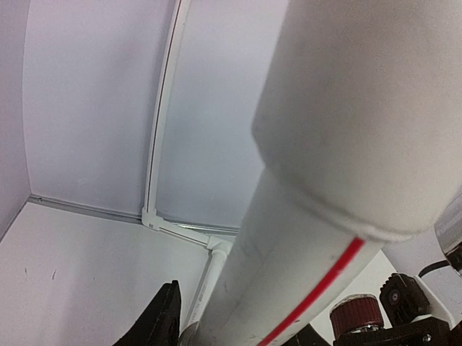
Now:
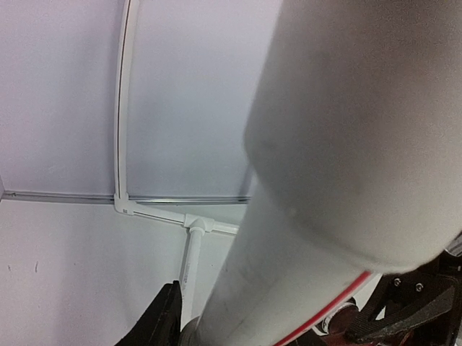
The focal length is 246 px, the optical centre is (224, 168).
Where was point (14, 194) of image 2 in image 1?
[40, 199]
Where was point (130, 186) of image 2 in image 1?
[159, 207]
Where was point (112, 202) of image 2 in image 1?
[139, 221]
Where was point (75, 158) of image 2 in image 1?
[108, 173]
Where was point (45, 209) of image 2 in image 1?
[70, 218]
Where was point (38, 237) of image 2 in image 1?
[60, 245]
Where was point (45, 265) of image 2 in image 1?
[63, 274]
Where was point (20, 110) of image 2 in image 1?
[58, 117]
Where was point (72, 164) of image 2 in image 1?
[104, 179]
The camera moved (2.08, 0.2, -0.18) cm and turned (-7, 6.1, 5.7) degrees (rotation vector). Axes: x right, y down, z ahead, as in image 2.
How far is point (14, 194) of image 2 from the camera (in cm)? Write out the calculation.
In image 1: (40, 199)
Lens distortion: too large to triangulate
Estimated depth: about 46.8 cm
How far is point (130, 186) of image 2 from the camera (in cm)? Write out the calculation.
In image 1: (159, 207)
Lens distortion: too large to triangulate
Estimated depth: about 58.0 cm
